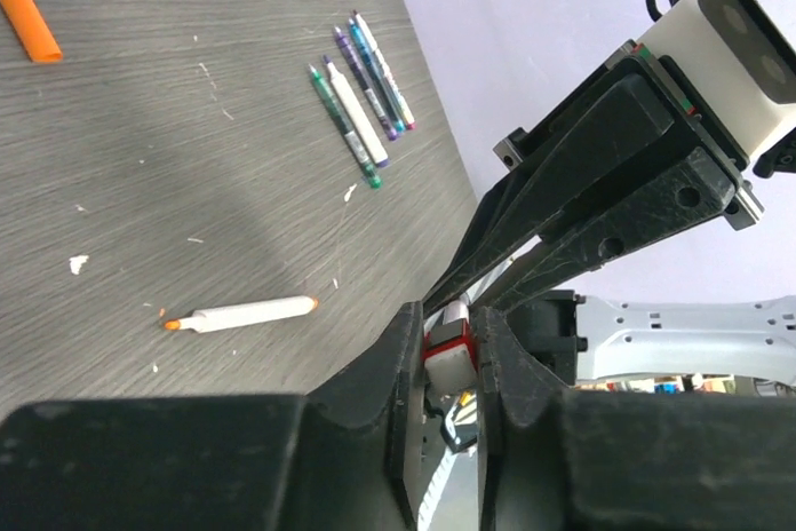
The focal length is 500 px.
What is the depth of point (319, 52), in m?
0.441
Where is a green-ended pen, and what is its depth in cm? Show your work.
Location: (323, 89)
Opposite edges: (310, 65), (378, 186)
Size in pixels = sqrt((378 - 310)**2 + (186 - 65)**2) = 139 px
True size ~ 12.0 cm
Distance from the camera = focal length * true size / size in pixels = 500 * 12.0 / 139 = 43.2 cm
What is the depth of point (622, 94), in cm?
16.3
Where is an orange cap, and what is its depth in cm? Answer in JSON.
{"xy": [23, 7], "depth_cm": 22.5}
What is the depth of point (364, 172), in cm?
46.4
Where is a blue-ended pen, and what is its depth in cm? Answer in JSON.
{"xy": [393, 110], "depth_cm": 53.0}
